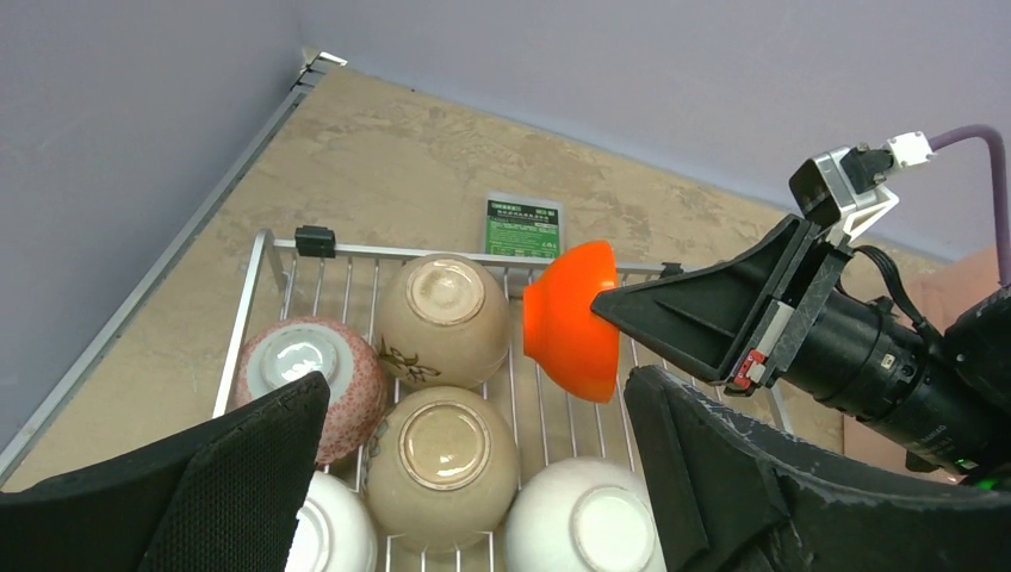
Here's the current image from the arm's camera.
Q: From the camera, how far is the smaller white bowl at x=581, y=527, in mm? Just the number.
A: 312
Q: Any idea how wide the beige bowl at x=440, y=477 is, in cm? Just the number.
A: 10.2
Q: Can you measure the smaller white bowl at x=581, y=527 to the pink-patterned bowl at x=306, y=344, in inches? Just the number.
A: 8.5
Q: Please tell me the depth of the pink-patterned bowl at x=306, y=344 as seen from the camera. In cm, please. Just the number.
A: 35.0
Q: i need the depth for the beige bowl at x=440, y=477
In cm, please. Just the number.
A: 31.5
